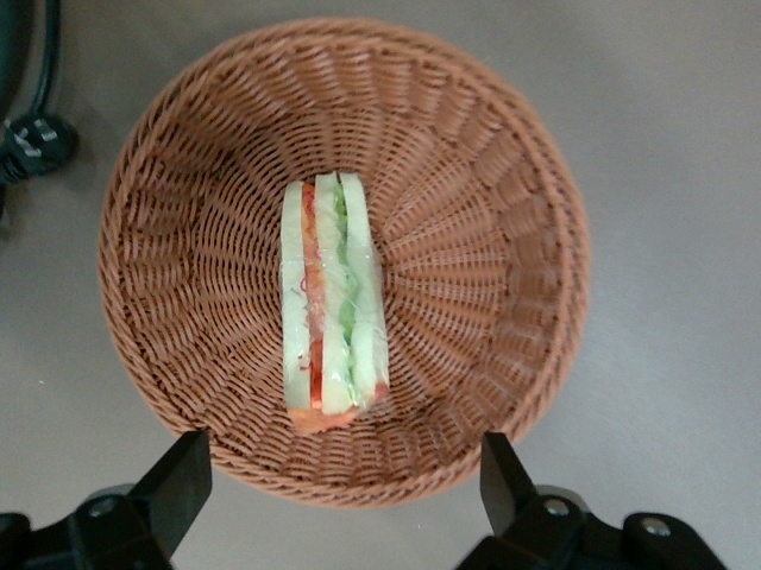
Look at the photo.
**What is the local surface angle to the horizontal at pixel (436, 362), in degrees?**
~4 deg.

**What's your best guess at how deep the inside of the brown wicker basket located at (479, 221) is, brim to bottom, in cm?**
~4.7 cm.

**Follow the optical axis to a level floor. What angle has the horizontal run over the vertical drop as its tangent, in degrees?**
~11 deg.

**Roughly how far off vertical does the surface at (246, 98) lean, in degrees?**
~24 deg.

